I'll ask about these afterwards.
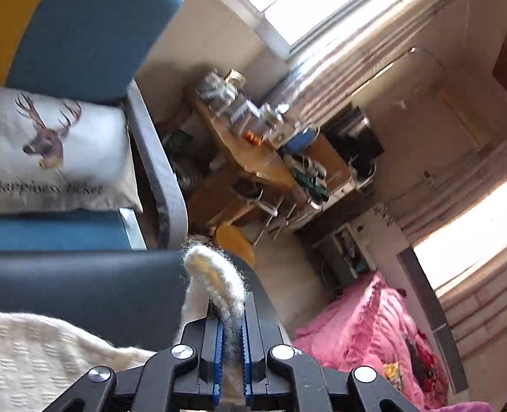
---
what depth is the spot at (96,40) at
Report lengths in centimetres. 50.4 centimetres
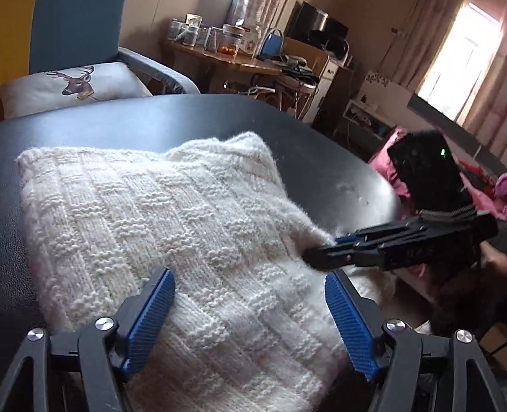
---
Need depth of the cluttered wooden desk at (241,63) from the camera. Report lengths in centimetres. 108.5 centimetres
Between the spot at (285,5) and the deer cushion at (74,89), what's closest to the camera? the deer cushion at (74,89)
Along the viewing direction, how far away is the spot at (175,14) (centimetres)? 110.0 centimetres
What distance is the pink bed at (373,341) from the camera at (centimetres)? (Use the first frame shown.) 103.5 centimetres
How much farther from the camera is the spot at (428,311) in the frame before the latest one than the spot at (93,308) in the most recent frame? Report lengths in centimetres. 205.7 centimetres
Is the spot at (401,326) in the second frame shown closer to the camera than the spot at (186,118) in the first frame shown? yes
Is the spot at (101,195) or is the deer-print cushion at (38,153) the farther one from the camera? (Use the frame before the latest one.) the spot at (101,195)
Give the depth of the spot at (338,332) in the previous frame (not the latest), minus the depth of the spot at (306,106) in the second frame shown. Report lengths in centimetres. -92.2 centimetres
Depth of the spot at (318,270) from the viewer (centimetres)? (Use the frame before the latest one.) 249.7 centimetres
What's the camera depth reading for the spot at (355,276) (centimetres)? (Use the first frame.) 238.8 centimetres
